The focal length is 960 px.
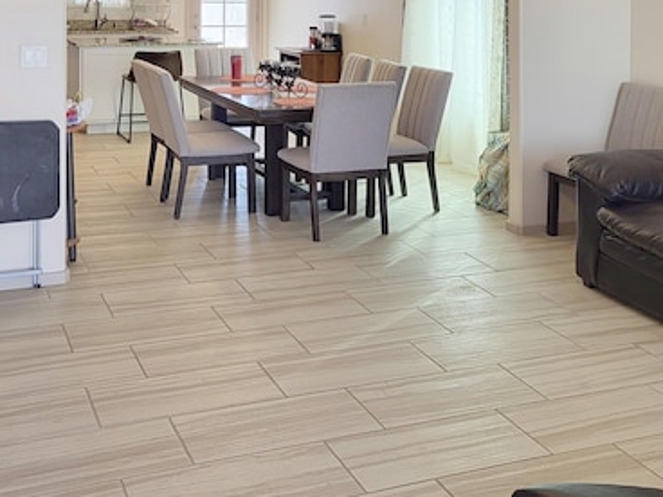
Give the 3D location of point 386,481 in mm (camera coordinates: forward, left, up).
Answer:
(3048, -172, -729)

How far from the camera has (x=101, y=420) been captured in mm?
3446

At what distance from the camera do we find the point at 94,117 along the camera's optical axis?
32.3 feet

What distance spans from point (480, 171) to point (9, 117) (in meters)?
3.58

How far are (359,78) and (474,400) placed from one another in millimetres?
4296

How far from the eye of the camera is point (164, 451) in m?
3.23

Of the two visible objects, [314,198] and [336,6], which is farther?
[336,6]

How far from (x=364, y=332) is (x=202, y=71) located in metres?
4.58

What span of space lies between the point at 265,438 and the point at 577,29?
12.2 ft

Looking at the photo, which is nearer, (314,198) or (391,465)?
(391,465)

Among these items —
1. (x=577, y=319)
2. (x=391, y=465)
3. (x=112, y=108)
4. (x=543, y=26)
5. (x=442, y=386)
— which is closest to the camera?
(x=391, y=465)

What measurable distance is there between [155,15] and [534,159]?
6.51m

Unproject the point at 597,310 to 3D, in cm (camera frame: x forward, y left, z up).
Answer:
(471, -130, -30)

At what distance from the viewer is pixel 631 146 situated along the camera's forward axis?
5898mm

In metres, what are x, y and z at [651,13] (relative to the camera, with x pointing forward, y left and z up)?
(5.86, -1.98, 1.45)

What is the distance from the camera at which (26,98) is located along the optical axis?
473cm

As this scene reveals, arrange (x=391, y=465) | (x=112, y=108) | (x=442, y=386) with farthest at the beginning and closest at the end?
(x=112, y=108), (x=442, y=386), (x=391, y=465)

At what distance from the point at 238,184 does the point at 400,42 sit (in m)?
2.39

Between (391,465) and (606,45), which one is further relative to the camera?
(606,45)

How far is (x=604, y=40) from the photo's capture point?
19.7ft

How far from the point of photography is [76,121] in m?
5.16

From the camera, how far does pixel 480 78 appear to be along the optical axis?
797cm

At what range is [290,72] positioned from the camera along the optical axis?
6712 millimetres
